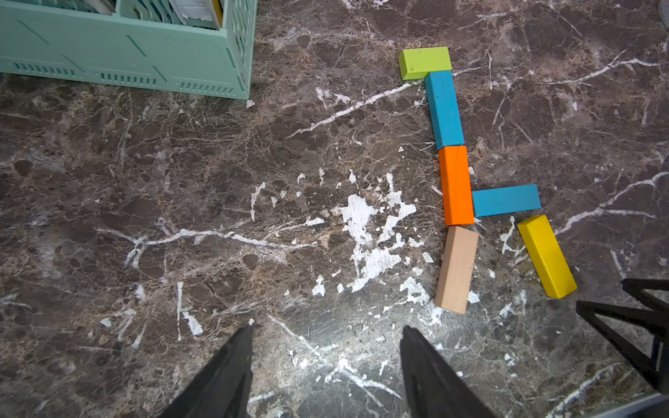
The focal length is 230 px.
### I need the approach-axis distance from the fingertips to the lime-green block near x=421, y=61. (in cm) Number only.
27

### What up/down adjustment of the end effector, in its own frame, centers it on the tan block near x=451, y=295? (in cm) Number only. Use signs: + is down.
+11

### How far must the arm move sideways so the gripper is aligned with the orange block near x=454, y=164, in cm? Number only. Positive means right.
+15

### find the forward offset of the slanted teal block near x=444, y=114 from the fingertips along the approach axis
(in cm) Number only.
24

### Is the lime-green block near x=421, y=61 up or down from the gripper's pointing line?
up

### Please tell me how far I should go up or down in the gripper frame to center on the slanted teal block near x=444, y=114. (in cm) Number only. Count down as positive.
-6

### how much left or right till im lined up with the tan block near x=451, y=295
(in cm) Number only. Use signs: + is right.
+14

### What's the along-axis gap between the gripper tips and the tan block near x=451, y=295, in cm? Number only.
13

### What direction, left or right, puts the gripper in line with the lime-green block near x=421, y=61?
right

